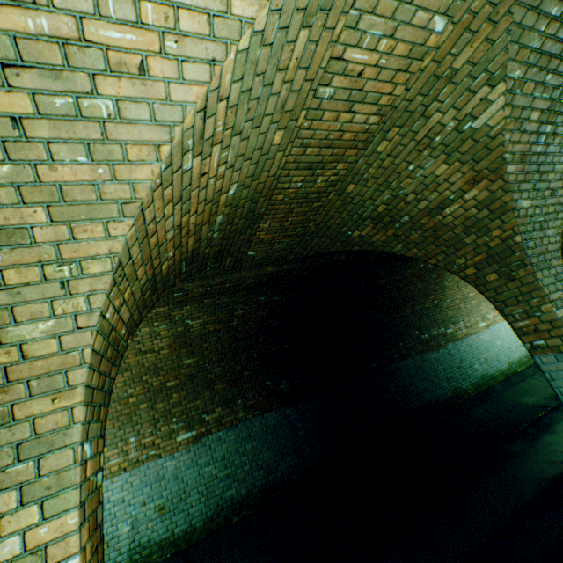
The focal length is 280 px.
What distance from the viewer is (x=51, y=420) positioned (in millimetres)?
1398

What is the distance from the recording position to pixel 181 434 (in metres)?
5.81

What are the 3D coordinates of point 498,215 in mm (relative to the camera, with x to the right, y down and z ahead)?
(2439, -737, 3166)

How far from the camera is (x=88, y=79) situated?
49.1 inches

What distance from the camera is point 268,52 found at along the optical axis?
1.60 meters

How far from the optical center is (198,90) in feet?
4.72

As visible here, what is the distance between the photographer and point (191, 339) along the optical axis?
5.93m

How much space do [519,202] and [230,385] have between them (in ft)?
19.6

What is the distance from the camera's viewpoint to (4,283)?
1.34 m

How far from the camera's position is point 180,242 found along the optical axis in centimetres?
249

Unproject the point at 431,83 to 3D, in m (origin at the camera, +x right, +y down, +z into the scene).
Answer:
(1.24, -1.64, 2.32)

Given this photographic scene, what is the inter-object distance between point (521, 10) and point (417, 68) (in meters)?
0.67

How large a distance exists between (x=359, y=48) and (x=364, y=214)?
213 cm

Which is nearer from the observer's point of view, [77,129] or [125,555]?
[77,129]

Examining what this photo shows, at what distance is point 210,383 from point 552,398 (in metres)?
9.41

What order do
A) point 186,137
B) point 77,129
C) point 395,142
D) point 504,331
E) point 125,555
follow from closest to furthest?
point 77,129 → point 186,137 → point 395,142 → point 125,555 → point 504,331

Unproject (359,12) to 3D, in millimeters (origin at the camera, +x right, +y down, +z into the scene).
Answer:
(472, -1630, 1707)

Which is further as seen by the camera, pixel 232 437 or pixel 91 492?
pixel 232 437

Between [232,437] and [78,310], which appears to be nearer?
[78,310]

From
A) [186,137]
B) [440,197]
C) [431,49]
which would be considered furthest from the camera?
[440,197]

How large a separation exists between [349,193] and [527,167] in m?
1.83

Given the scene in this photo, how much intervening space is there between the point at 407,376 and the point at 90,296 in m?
8.50

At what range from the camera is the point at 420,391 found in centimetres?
805
